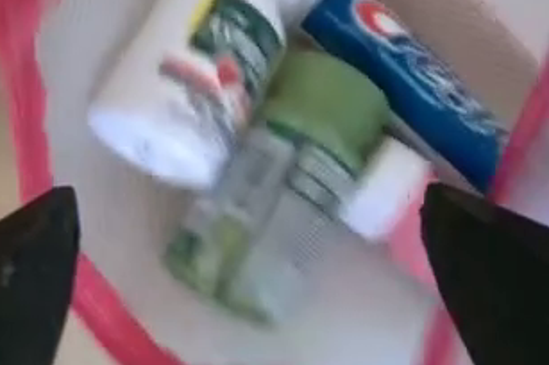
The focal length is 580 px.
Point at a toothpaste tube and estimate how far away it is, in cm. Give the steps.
Pixel: (406, 72)
Opposite edges: (388, 104), (433, 56)
Span in pixels = sqrt((433 - 388)**2 + (104 - 56)**2) = 66 px
Actual span ~ 2.6 cm
Distance = focal length * actual span / span in pixels = 580 * 2.6 / 66 = 22.8 cm
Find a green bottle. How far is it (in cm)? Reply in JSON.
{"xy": [290, 161], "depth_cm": 20.6}
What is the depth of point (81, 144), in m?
0.25
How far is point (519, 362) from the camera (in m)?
0.07
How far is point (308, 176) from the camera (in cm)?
20.6
